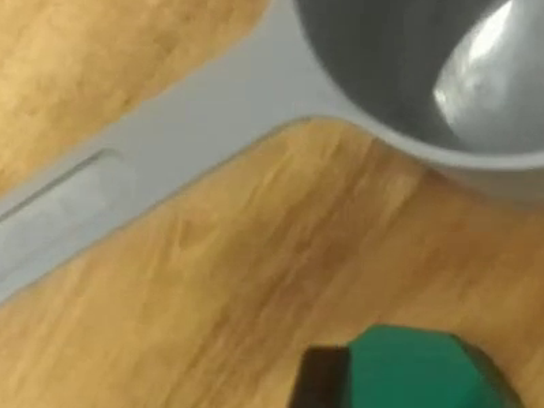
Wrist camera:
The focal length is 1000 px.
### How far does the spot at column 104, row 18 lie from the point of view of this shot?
~27.3 cm

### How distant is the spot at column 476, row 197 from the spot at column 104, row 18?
~11.1 cm

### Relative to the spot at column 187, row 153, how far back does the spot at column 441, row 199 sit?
~4.2 cm

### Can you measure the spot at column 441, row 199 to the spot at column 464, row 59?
~3.3 cm

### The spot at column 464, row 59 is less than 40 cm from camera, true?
yes

